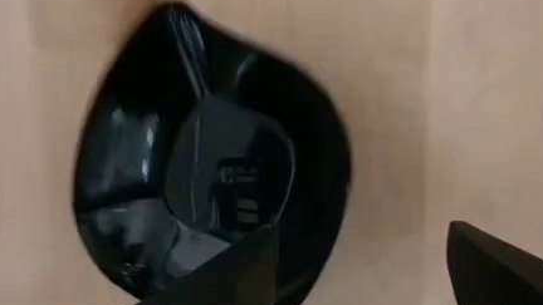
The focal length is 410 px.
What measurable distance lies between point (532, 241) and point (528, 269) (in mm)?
86

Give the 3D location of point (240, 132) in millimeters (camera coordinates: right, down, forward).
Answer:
(-10, -6, 134)

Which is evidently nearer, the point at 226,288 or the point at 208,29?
the point at 226,288

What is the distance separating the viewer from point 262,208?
13.3cm

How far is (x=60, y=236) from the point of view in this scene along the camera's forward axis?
0.174 metres

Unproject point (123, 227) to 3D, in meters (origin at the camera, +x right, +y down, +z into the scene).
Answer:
(-0.049, 0.025, 0.141)

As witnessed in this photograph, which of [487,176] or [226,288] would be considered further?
[487,176]

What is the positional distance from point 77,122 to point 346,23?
0.111 meters

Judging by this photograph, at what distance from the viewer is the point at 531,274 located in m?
0.066

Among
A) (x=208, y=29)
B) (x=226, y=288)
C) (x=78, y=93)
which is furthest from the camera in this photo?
(x=78, y=93)

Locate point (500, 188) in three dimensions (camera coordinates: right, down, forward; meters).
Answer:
(0.084, 0.013, 0.139)

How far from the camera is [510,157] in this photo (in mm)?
137

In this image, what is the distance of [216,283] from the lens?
7.1cm

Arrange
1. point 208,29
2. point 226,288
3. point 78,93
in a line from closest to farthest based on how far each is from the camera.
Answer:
point 226,288 → point 208,29 → point 78,93

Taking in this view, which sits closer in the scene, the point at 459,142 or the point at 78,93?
the point at 459,142

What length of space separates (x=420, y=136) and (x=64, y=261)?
0.152m

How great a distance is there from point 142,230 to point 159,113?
1.56 inches

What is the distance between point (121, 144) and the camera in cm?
13.6

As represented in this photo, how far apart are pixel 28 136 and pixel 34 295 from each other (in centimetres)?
6.7

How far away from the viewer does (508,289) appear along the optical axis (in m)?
0.069

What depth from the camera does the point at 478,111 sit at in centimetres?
13.8

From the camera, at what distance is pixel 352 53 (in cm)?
14.5

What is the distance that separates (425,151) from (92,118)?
0.373ft
